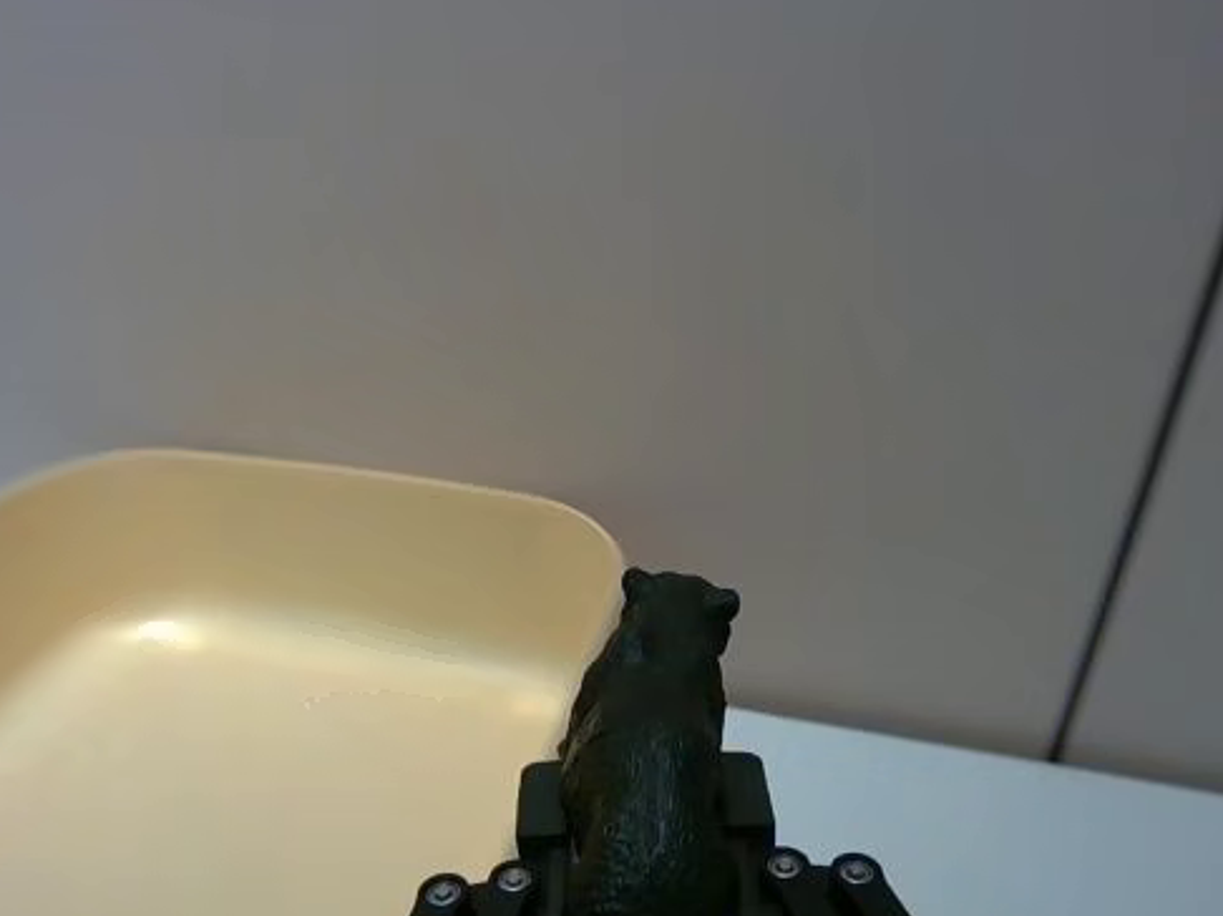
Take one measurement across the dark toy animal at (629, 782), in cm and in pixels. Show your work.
Physical size ~ 2.5 cm
Endpoints: (561, 781), (717, 784)
Size in pixels = sqrt((717 - 561)**2 + (784 - 781)**2) = 156 px
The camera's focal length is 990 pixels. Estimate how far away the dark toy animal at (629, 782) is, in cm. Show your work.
Distance = focal length * physical size / size in pixels = 990 * 2.5 / 156 = 15.9 cm
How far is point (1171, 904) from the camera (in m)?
0.326
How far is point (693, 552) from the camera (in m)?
0.379
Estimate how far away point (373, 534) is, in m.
0.394
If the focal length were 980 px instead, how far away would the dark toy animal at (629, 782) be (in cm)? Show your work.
Distance = focal length * physical size / size in pixels = 980 * 2.5 / 156 = 15.7 cm
